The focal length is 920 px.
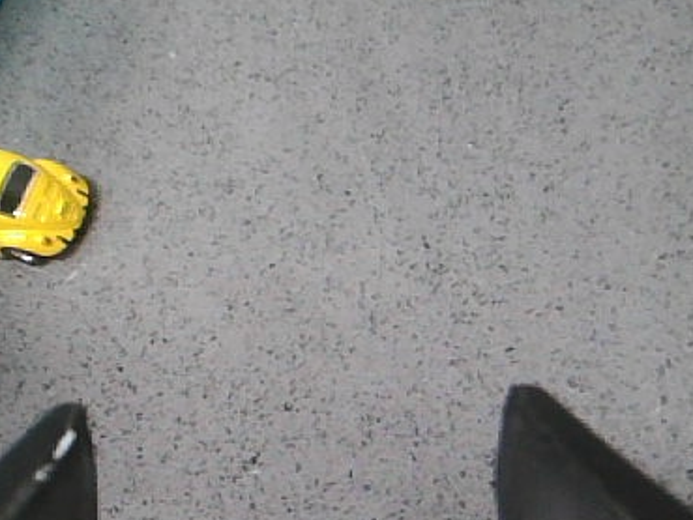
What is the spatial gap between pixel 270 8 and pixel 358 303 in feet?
0.580

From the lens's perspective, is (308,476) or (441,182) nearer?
(308,476)

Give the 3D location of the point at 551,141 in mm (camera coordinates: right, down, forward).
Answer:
(83, -49, 380)

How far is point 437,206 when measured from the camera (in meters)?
0.380

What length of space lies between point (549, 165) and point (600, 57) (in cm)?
5.7

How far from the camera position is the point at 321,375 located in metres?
0.358

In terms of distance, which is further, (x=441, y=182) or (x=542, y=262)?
(x=441, y=182)

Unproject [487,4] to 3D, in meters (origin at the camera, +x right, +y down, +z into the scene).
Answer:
(0.065, -0.117, 0.423)

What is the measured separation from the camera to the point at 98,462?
35.5 centimetres

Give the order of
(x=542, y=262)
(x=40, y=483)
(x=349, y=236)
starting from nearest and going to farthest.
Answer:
(x=40, y=483) → (x=542, y=262) → (x=349, y=236)

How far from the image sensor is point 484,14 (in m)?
0.421

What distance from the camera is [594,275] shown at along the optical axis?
0.349m

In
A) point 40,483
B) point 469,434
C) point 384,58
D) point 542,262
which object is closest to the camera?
point 40,483

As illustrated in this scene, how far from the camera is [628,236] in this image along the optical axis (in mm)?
352

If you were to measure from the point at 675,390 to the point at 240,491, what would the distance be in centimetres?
15.7

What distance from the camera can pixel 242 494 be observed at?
1.128 ft

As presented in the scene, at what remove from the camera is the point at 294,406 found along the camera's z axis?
0.354 meters

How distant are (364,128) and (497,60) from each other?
6.5cm

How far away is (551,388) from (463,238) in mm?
70

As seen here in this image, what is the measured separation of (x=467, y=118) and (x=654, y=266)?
10.1 cm

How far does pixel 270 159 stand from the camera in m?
0.414

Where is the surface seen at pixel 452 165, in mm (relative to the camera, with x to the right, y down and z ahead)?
(44, -40, 387)
